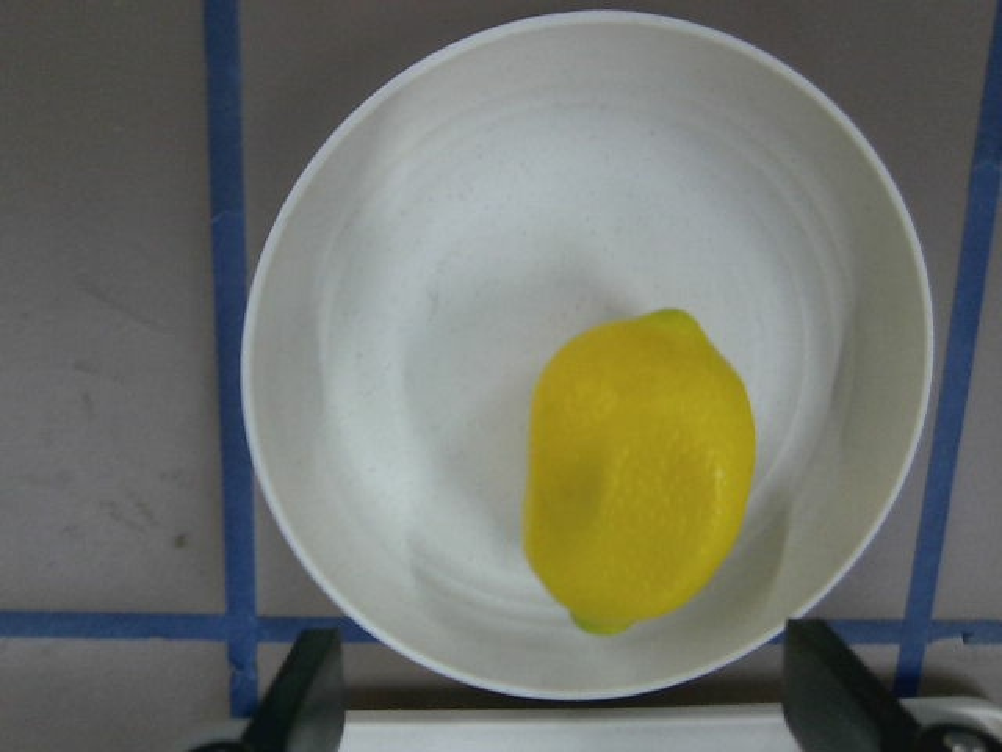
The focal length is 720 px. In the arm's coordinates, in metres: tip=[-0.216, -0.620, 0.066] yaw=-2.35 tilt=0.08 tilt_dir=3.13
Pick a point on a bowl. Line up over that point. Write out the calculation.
Bowl: pixel (565, 173)
Where the gripper would land: (529, 520)
Gap right in the image ≈ 0.011 m
Gap up in the image ≈ 0.110 m
Image right, in the arm's axes = (cos(yaw), sin(yaw)) = (cos(-2.35), sin(-2.35)) = (-0.703, -0.711)
Image up, in the arm's axes = (-sin(yaw), cos(yaw)) = (0.711, -0.703)
Move = gap right × image right + gap up × image up = 0.011 × (-0.703, -0.711) + 0.110 × (0.711, -0.703) = (0.070, -0.085) m
Goal = tip + move = (-0.216, -0.620) + (0.070, -0.085) = (-0.146, -0.705) m
Length of the move = √(0.070² + (-0.085)²) = 0.110 m
Lined up already (within 0.02 m)? 0.110 ≥ 0.02, so no
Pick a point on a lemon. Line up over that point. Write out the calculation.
Lemon: pixel (652, 486)
Where the gripper would land: (529, 520)
Gap right in the image ≈ 0.032 m
Gap up in the image ≈ 0.020 m
Image right, in the arm's axes = (cos(yaw), sin(yaw)) = (cos(-2.35), sin(-2.35)) = (-0.703, -0.711)
Image up, in the arm's axes = (-sin(yaw), cos(yaw)) = (0.711, -0.703)
Move = gap right × image right + gap up × image up = 0.032 × (-0.703, -0.711) + 0.020 × (0.711, -0.703) = (-0.008, -0.037) m
Goal = tip + move = (-0.216, -0.620) + (-0.008, -0.037) = (-0.224, -0.657) m
Length of the move = √((-0.008)² + (-0.037)²) = 0.038 m
Lined up already (within 0.02 m)? 0.038 ≥ 0.02, so no
